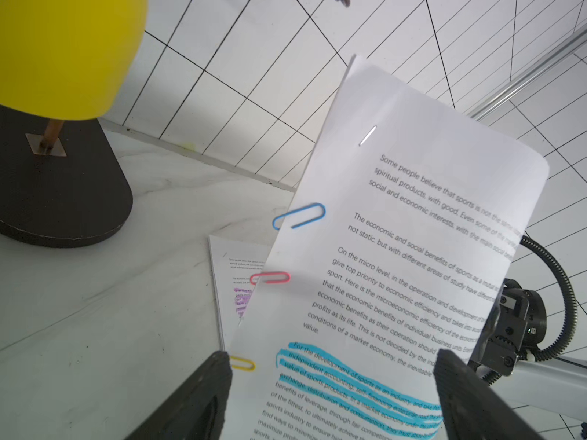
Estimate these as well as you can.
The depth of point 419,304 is 5.7 in.
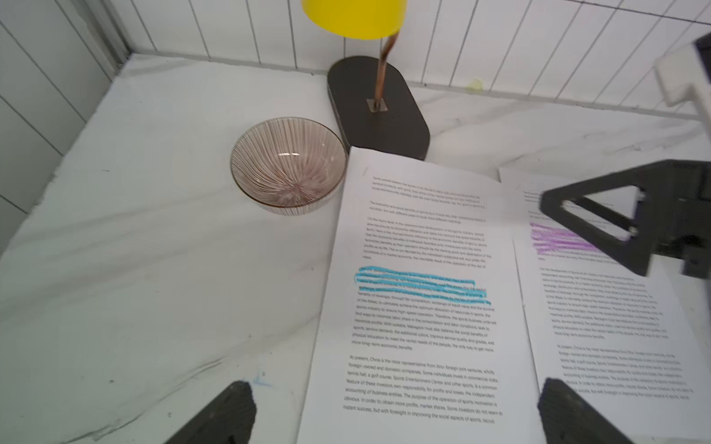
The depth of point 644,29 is 16.3 in.
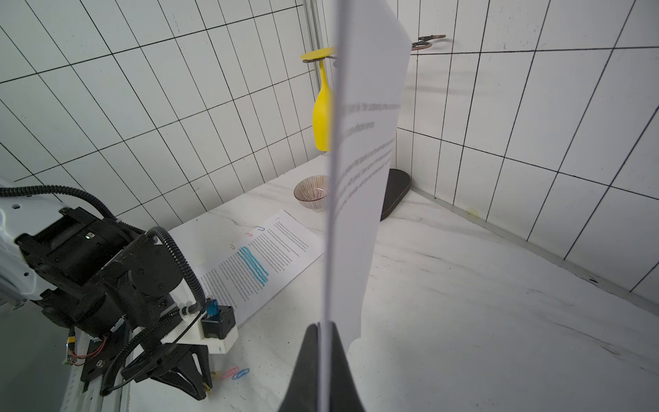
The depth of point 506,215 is 18.5 in.
